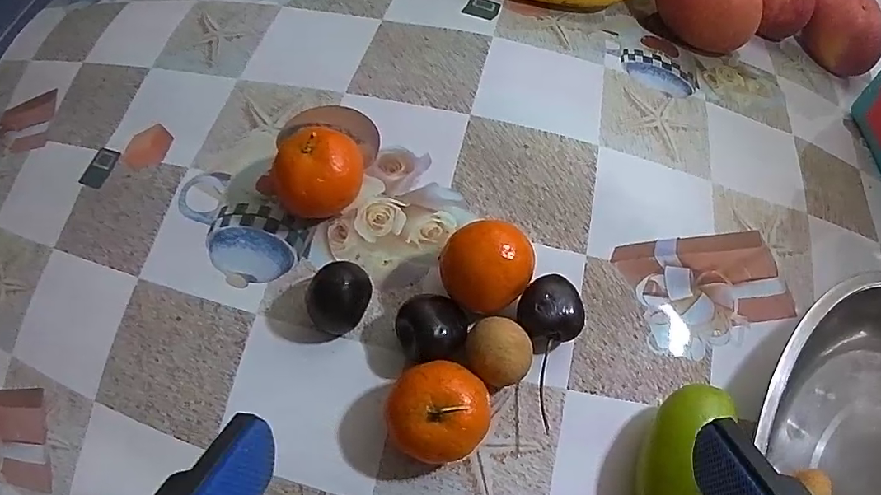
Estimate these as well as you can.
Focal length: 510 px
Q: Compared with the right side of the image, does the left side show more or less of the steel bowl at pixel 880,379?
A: Less
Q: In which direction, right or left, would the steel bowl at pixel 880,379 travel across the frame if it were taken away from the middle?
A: Right
